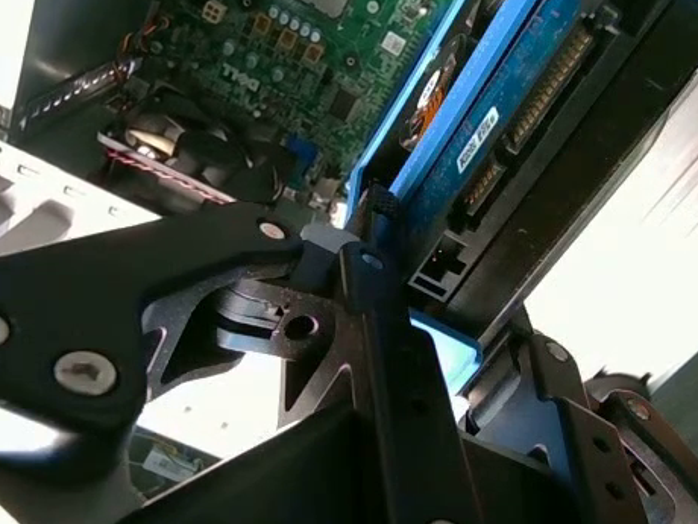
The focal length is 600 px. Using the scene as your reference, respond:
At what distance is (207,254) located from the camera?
0.097 meters

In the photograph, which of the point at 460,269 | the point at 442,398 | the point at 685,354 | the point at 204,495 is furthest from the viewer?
the point at 685,354

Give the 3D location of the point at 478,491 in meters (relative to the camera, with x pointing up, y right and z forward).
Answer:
(-0.032, 0.018, 0.081)

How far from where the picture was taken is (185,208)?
0.314m

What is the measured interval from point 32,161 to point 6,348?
0.262 meters

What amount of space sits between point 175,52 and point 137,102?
0.250ft

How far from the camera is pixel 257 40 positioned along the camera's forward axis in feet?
1.341

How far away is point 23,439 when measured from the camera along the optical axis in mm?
63

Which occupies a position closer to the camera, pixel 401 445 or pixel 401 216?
pixel 401 445

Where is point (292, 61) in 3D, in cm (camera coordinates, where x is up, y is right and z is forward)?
(13.4, -3.7, 41.4)

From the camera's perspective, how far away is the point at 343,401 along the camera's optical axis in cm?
8.8

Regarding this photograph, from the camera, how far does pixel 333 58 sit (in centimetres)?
41.0

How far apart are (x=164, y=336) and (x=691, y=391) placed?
181.0 cm

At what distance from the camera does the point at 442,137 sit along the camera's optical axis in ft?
0.480

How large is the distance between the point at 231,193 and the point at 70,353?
0.252 metres

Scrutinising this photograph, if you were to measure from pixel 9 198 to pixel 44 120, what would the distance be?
200 mm

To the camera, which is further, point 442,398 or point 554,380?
point 554,380

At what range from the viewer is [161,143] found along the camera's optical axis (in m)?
0.340

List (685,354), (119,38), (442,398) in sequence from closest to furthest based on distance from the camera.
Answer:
(442,398) → (119,38) → (685,354)

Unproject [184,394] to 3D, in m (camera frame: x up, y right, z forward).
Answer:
(-0.132, -0.163, 0.607)

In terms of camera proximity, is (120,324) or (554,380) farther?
(554,380)

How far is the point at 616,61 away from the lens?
0.105 meters
